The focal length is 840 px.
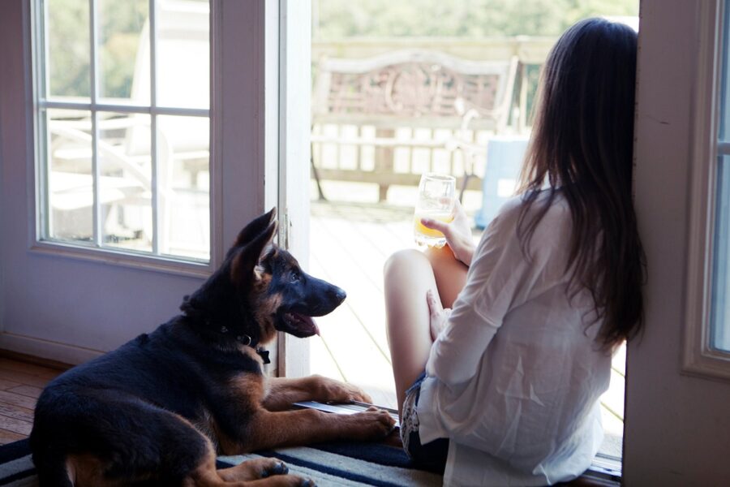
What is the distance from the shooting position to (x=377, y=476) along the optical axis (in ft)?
7.25

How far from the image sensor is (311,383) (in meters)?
2.70

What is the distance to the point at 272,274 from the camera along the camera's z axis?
7.82 feet

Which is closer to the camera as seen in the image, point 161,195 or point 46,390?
point 46,390

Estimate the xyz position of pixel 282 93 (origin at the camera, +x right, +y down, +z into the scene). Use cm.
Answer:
(-27, -48, 271)

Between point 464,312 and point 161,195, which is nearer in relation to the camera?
point 464,312

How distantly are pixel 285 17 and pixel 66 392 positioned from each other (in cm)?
134

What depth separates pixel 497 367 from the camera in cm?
189

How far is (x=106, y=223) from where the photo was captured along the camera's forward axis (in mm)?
3061

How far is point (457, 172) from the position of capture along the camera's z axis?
679cm

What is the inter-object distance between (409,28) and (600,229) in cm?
730

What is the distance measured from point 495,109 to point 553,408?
5.01 m

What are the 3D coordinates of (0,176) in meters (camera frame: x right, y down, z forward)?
(-1.41, -0.26, 3.23)

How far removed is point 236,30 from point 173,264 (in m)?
0.83

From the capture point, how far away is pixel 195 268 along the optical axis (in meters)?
2.85

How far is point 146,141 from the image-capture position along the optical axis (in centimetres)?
291

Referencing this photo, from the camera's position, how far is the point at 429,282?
229cm

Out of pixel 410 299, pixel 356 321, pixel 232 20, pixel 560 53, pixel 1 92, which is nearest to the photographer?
pixel 560 53

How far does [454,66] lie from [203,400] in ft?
16.8

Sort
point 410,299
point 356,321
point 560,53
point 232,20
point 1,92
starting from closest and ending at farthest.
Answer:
1. point 560,53
2. point 410,299
3. point 232,20
4. point 1,92
5. point 356,321

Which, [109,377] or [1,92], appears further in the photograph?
[1,92]

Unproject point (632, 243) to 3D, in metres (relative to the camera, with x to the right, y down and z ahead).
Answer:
(0.60, 0.00, 1.87)

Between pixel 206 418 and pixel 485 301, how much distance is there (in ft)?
2.82
